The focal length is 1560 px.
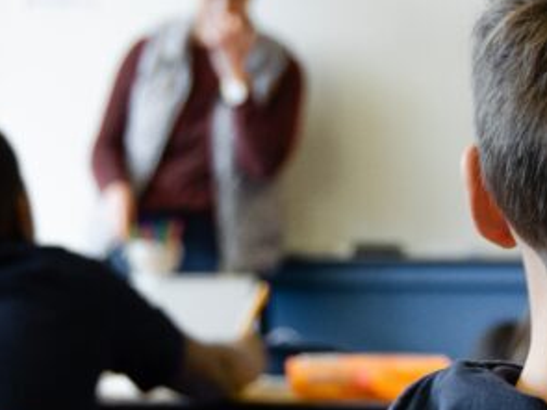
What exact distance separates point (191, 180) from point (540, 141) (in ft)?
13.9

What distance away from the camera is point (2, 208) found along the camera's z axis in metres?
2.36

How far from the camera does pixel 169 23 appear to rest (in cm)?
495

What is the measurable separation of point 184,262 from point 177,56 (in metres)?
0.67

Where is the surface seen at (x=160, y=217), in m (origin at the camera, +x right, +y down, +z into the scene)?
(-0.36, 0.04, 5.08)

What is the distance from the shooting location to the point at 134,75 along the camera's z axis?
16.5 feet

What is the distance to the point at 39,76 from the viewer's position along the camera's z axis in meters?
5.30

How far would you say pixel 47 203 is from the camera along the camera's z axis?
533cm

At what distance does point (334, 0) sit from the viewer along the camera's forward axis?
5.09m

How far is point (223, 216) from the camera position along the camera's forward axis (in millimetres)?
4983

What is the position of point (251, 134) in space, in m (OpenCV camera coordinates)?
(-0.07, -0.22, 4.89)

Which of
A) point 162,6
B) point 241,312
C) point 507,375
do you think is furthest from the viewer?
point 162,6

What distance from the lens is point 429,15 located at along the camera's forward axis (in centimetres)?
501

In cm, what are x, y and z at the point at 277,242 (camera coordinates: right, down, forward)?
(1, 12, 499)

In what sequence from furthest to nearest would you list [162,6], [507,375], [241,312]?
[162,6]
[241,312]
[507,375]

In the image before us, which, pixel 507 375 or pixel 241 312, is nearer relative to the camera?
pixel 507 375

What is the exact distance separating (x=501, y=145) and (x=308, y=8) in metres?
4.33

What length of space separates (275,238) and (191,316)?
59 centimetres

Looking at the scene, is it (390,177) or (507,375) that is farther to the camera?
(390,177)

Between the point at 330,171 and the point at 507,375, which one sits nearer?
the point at 507,375

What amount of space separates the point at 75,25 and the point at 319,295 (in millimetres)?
1218

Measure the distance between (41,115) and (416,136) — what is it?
4.16 feet

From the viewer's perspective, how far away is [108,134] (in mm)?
5042
